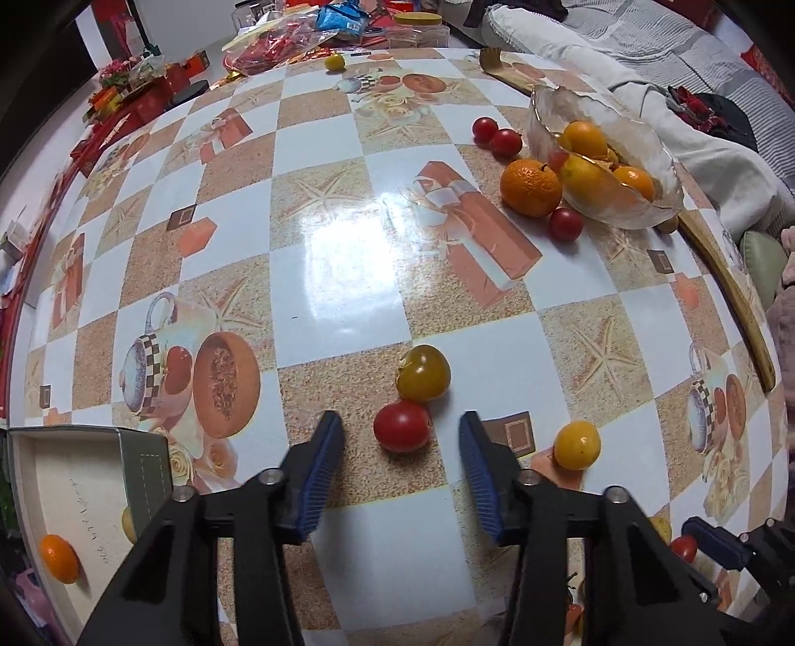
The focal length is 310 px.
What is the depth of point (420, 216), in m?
0.159
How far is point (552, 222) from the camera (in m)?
0.149
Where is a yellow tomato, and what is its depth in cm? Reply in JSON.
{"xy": [424, 373], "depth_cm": 11.4}
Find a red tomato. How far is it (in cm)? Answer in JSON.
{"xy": [401, 426], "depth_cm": 10.9}
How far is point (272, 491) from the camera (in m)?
0.070
